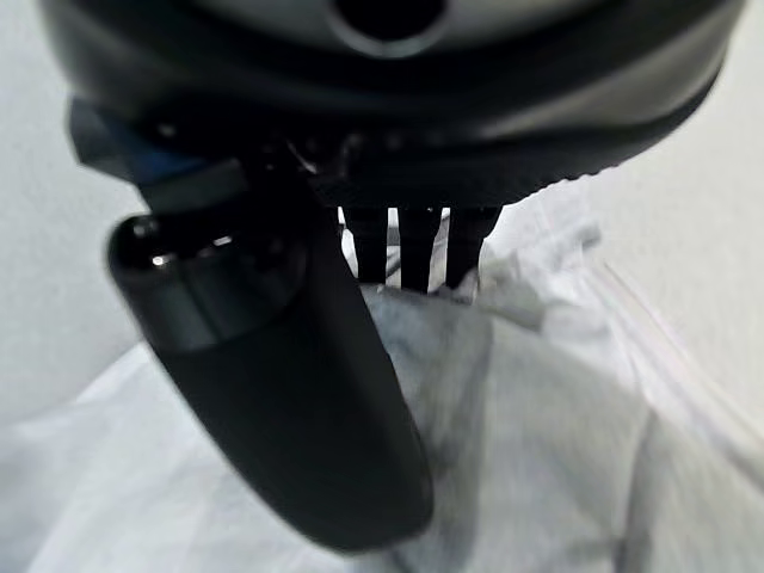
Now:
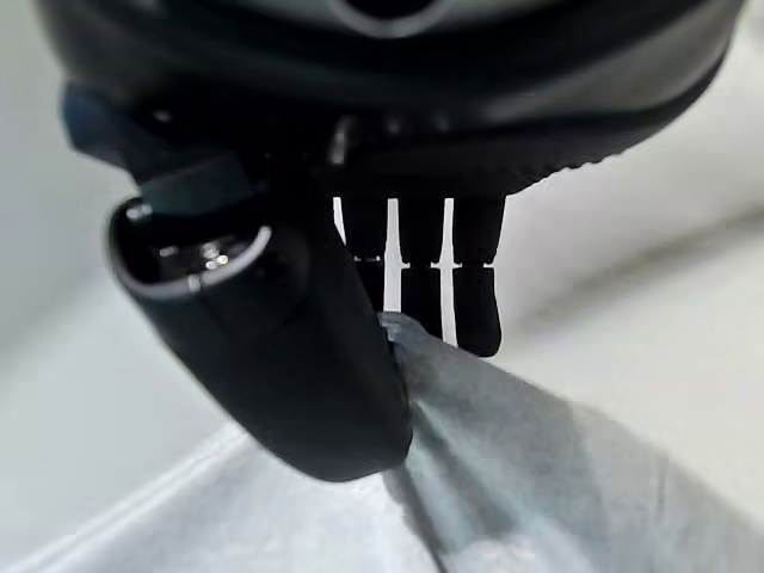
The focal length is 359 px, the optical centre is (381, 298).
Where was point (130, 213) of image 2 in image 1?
on the gripper
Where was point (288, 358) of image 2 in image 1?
on the gripper
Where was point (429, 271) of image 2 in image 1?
moved
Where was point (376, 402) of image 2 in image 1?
on the gripper
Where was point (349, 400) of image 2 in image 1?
on the gripper
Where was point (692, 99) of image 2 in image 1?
on the gripper
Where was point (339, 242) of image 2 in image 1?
on the gripper
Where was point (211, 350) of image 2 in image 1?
on the gripper
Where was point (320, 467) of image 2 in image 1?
on the gripper
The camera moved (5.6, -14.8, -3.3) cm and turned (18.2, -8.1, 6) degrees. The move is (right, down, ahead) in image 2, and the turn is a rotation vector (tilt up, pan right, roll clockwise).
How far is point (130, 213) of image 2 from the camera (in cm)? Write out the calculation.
In image 1: it moves with the camera, so can't triangulate
Estimated depth ≈ 6.1 cm
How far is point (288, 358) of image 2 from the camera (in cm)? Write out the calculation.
In image 1: it moves with the camera, so can't triangulate
Estimated depth ≈ 7.1 cm
